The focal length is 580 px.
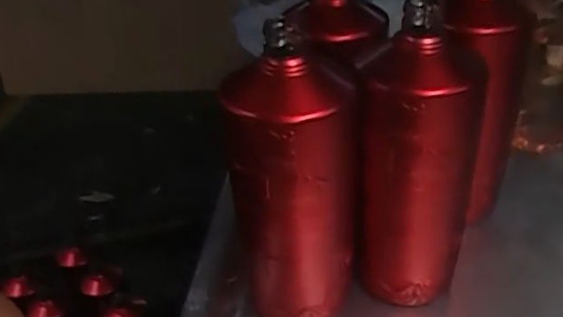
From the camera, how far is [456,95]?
0.33 m

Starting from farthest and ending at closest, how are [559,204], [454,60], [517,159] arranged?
[517,159], [559,204], [454,60]

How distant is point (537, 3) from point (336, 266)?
34.9 centimetres

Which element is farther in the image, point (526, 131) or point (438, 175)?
point (526, 131)

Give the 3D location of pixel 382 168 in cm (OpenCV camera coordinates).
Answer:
(6.0, 0.6, 33.9)

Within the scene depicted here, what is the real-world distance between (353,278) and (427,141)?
124 millimetres

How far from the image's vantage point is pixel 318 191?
332mm

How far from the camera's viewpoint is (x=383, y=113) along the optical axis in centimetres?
32.4

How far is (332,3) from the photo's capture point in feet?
1.44

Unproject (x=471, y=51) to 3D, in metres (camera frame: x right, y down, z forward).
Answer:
(0.132, -0.075, 0.402)

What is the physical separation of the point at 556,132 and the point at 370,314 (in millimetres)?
354

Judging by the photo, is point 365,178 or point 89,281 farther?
point 89,281

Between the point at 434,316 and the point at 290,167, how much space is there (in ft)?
0.59

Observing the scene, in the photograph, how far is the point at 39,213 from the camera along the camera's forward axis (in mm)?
1681

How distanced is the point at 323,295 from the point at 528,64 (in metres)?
0.25

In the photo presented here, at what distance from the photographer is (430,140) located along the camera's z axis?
1.088 feet

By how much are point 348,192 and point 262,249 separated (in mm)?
70

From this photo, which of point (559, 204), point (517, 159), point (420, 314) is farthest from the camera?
point (517, 159)

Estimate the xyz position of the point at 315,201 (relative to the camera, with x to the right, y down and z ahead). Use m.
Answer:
(0.020, 0.025, 0.335)

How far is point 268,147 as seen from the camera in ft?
1.09

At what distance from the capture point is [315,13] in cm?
45.1

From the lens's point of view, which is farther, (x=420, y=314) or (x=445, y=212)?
(x=420, y=314)

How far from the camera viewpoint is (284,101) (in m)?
0.37
